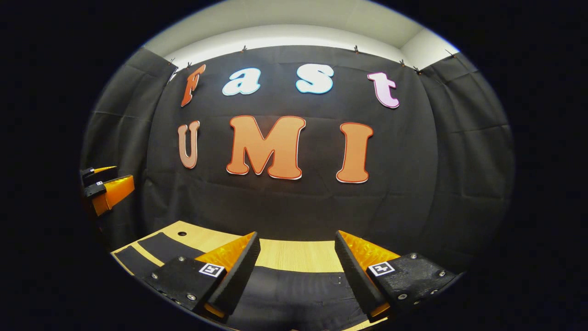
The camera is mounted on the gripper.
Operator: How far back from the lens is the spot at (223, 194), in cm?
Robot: I'd say 65.4 cm.
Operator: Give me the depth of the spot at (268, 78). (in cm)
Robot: 59.4 cm.
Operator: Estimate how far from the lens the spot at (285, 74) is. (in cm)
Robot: Roughly 58.9 cm from the viewpoint.
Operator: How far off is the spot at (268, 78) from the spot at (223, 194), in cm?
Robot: Approximately 68.9 cm.
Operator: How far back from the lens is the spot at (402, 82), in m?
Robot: 0.568 m, roughly.
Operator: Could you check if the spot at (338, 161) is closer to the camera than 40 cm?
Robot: no
